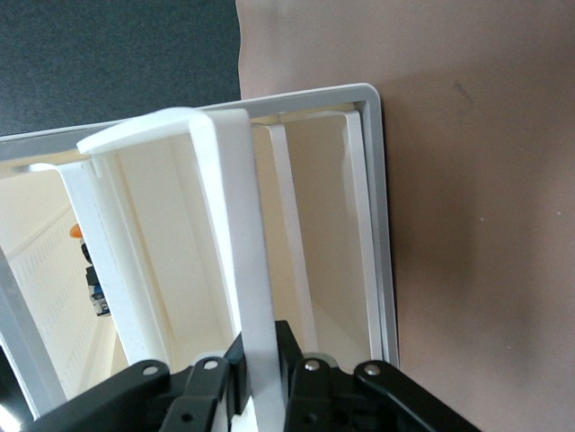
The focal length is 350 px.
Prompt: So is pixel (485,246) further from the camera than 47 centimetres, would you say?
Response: no

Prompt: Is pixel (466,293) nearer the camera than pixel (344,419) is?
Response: no

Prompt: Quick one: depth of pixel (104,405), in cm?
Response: 9.5

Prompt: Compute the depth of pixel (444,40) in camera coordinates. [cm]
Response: 20.7

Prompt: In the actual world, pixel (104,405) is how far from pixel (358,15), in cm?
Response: 30.2

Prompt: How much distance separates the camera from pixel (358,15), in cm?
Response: 27.8

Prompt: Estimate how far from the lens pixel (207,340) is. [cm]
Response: 30.8

